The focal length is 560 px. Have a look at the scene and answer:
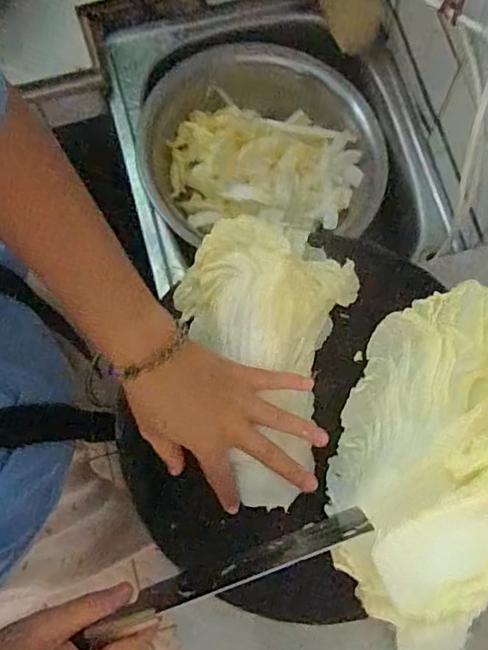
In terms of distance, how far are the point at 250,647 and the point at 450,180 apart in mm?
530

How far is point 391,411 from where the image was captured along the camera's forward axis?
461mm

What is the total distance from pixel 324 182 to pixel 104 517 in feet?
1.618

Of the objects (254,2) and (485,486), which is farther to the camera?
(254,2)

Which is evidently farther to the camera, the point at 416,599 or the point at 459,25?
the point at 459,25

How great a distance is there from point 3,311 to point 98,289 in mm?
100

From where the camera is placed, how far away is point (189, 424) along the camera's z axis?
40.3cm

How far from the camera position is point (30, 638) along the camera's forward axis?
0.331m

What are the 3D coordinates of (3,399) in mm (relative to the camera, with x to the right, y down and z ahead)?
(-166, 53, 394)

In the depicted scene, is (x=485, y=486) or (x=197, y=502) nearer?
(x=485, y=486)

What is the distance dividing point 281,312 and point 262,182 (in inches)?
13.14

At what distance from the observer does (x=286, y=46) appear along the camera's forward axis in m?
0.748

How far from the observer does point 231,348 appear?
436 mm

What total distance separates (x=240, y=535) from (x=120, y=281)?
0.734 ft

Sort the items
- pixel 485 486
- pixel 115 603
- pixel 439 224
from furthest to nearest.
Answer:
1. pixel 439 224
2. pixel 485 486
3. pixel 115 603

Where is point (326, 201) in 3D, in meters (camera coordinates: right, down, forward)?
(0.107, -0.158, 0.738)

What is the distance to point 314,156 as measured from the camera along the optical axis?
0.751 m

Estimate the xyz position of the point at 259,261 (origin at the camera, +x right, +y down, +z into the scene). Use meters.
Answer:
(0.013, -0.049, 0.449)

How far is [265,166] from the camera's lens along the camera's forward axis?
0.731 m

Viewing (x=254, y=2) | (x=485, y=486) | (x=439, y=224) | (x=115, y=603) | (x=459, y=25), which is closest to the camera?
(x=115, y=603)

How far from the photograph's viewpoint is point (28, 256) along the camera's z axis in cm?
36.8

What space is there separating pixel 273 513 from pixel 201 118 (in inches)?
20.11

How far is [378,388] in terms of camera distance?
46.4cm
